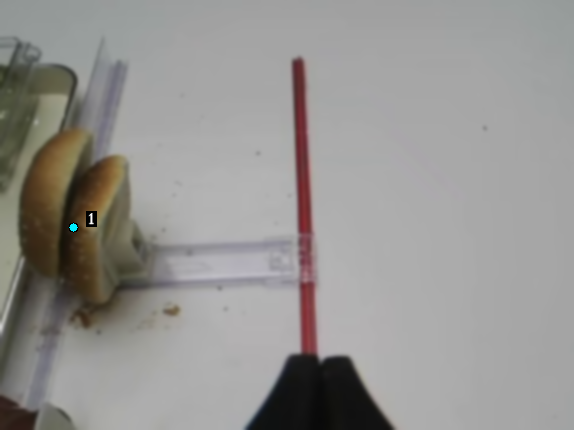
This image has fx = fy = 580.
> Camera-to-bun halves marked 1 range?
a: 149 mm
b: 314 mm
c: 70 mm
b
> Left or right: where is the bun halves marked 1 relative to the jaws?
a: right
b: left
b
